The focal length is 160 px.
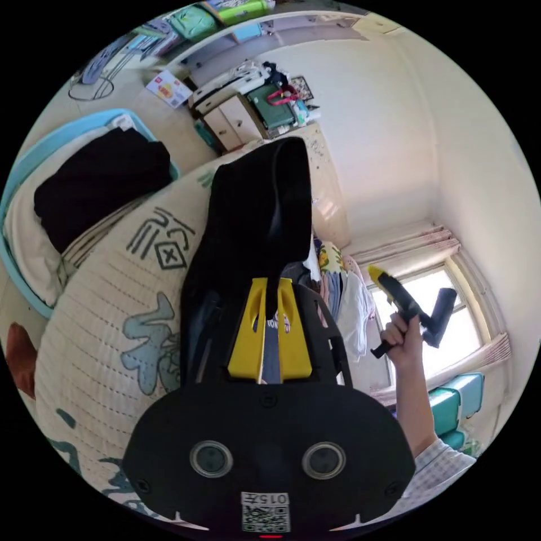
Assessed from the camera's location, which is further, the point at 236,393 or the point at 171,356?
the point at 171,356

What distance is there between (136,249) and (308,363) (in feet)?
0.53

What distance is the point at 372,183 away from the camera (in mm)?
1751

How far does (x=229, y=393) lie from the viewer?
4.7 centimetres

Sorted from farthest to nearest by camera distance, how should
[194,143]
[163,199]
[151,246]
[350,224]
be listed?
1. [350,224]
2. [194,143]
3. [163,199]
4. [151,246]

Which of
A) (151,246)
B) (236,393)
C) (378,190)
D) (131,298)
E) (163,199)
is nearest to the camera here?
(236,393)

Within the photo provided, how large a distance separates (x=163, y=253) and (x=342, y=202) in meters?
2.42

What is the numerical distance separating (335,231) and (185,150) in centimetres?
227.0

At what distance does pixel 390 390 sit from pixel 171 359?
6.098ft

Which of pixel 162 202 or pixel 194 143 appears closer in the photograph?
pixel 162 202

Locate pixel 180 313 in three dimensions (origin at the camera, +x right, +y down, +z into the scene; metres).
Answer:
(-0.083, 0.034, 0.125)

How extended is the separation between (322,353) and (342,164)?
231.9 centimetres

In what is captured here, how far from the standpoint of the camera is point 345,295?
0.72 m

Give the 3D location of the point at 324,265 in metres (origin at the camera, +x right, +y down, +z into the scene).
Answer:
(0.569, -0.117, 1.699)

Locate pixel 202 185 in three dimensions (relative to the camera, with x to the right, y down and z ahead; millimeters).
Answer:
(-118, -149, 222)

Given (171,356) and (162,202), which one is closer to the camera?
(171,356)

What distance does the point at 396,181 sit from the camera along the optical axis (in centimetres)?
163.3

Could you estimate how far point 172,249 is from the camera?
0.469ft

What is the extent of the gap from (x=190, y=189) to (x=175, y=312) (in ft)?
0.61

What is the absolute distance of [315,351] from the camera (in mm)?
67

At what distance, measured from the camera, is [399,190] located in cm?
172.0

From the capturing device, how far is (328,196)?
6.432 ft

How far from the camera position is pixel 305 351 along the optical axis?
0.07 meters
